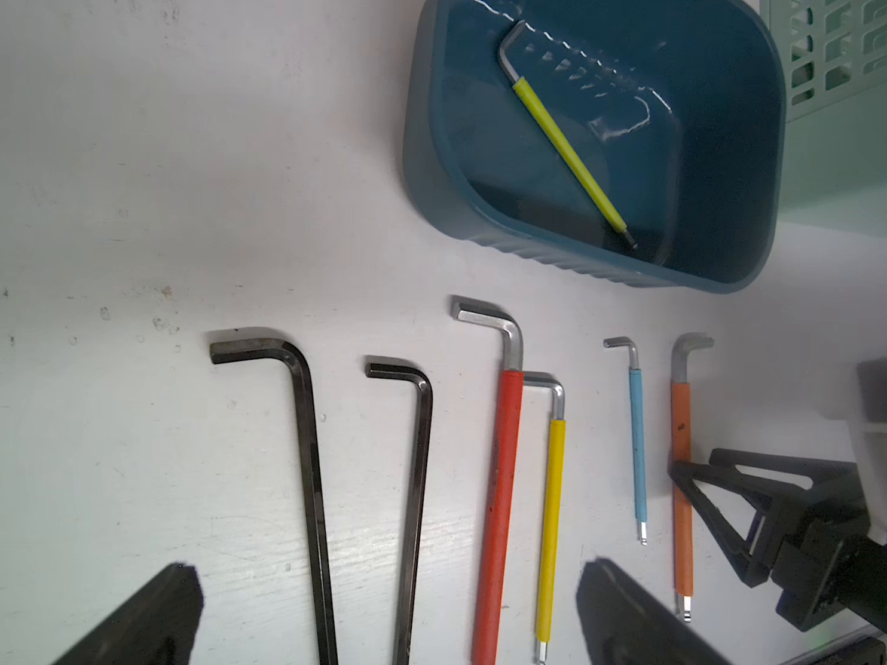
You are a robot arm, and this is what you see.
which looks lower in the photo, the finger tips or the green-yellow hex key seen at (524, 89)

the finger tips

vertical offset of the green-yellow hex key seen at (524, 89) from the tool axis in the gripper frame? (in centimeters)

11 cm up

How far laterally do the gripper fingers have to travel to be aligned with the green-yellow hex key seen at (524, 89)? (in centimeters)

8 cm right

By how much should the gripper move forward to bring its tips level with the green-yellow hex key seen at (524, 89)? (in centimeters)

~23 cm

